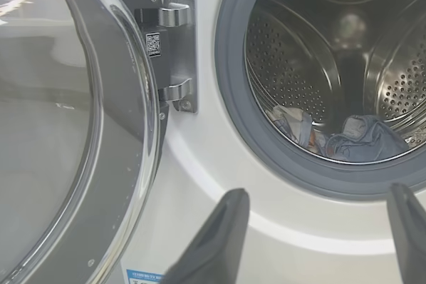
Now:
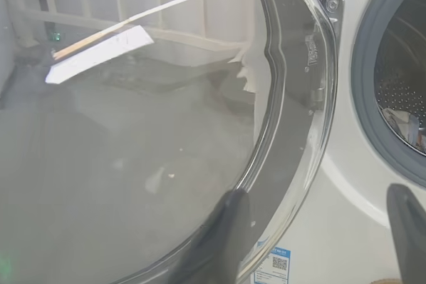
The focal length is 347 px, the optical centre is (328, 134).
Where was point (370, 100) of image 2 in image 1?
[240, 98]
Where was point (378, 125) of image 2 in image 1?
[255, 127]
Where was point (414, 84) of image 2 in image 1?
[310, 78]
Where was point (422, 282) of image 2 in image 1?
on the gripper
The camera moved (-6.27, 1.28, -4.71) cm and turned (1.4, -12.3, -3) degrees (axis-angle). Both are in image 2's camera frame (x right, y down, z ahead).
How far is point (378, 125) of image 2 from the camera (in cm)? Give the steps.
In image 1: (255, 127)
Lens distortion: small
With the camera's turn undone = (255, 127) rotated by (-1.4, 12.3, 3) degrees = (331, 134)
Shift in x = 331 - 378 = -47 px
Pixels from centre = 331 - 328 = 3 px
Depth = (focal length * move right - pixels from centre * move ahead) / shift = (347 * (-6.27) - 3 * (-4.71)) / (-47) = (-2175.69 - (-14.13)) / (-47) = -2161.56 / (-47) = 46.0 cm
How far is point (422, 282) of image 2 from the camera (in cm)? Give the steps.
In image 1: it moves with the camera, so can't triangulate
Depth by eye ~ 7.0 cm
